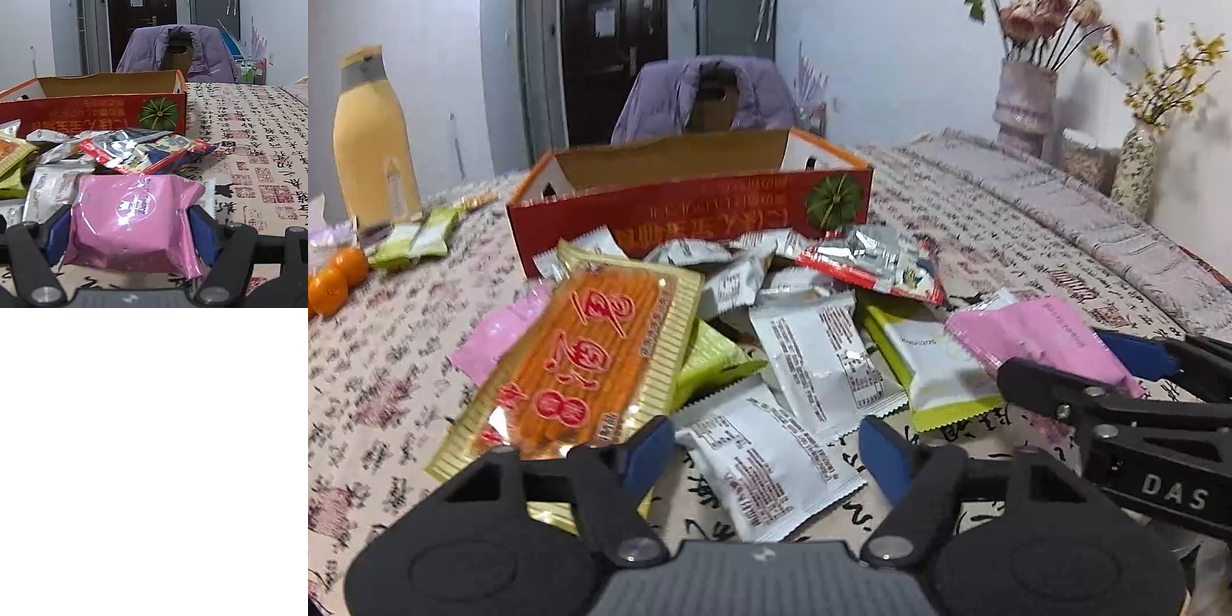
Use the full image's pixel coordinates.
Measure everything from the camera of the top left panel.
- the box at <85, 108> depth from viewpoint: 406 mm
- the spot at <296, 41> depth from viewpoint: 1388 mm
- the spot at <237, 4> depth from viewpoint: 2788 mm
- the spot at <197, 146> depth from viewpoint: 336 mm
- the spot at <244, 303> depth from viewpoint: 54 mm
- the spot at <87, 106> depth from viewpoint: 406 mm
